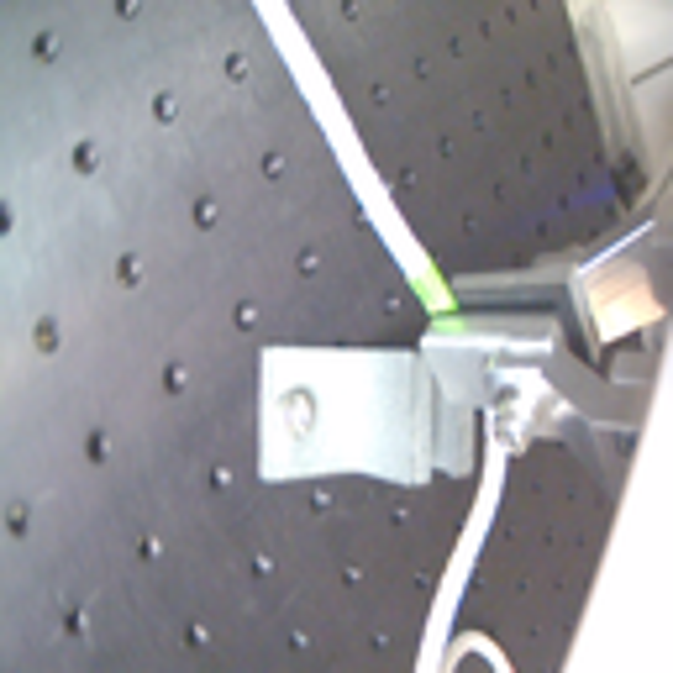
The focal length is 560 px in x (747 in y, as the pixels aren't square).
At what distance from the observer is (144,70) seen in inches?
5.39

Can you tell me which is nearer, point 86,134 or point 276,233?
point 86,134

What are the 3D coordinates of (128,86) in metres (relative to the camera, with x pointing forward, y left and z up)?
(0.134, 0.053, 0.050)

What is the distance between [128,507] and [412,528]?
0.101m

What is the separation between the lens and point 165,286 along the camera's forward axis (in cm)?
14.1

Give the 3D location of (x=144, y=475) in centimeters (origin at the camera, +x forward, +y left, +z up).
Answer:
(13.8, 4.9, -2.6)

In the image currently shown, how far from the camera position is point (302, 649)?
0.545ft

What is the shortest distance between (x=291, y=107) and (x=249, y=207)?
28mm

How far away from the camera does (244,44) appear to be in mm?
154

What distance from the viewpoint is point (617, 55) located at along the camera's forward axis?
0.485m

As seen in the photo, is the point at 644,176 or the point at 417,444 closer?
the point at 417,444

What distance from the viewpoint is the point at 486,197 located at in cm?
21.8

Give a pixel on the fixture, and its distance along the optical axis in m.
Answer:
(375, 428), 0.168 m

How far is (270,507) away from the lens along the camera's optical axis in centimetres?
16.0

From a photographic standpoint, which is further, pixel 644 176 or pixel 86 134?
pixel 644 176

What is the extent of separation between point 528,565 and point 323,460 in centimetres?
12.6

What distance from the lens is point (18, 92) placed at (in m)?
0.118

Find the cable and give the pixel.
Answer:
[344, 165]

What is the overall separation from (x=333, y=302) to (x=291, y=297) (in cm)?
1.5
